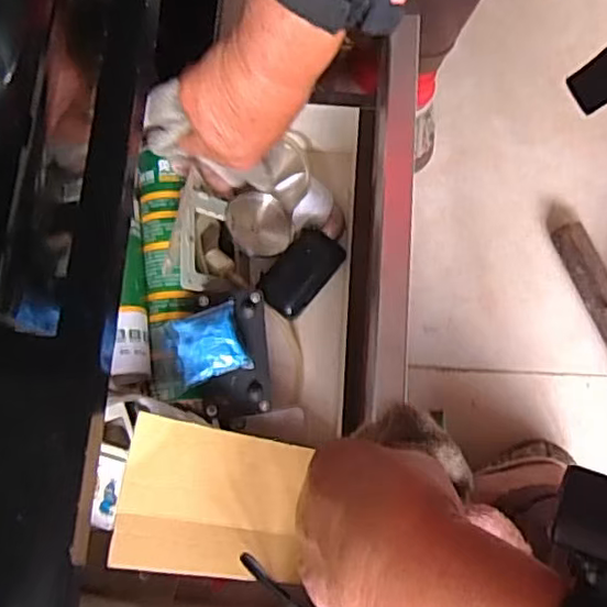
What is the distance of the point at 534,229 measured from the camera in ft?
2.33

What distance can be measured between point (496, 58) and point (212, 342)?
1.648 feet

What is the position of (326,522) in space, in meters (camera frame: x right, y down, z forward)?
(0.010, 0.094, 0.277)

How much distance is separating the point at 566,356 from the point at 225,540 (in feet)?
1.37

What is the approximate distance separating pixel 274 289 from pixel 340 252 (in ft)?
0.21

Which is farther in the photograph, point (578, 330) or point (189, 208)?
point (578, 330)

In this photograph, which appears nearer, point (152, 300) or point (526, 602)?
point (526, 602)

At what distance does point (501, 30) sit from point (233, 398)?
54.6cm

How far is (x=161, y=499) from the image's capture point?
1.421 feet

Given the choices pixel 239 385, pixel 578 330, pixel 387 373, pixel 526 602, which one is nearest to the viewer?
pixel 526 602

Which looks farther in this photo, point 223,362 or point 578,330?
point 578,330

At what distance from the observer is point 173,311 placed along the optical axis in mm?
517

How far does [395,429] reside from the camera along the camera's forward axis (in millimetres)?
351

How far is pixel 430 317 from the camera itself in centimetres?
69.1

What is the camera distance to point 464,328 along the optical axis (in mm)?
691

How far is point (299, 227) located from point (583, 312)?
13.42 inches

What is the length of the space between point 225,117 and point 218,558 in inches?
11.76

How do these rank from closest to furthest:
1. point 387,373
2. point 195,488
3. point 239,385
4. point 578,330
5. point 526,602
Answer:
point 526,602 < point 387,373 < point 195,488 < point 239,385 < point 578,330

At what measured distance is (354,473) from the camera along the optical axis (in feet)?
0.94

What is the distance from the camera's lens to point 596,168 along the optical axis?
0.72 meters

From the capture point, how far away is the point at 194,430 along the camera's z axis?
0.46 m

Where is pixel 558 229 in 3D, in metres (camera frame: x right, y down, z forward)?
(0.273, -0.080, 0.697)

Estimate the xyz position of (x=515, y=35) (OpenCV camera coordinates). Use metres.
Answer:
(0.246, -0.312, 0.757)
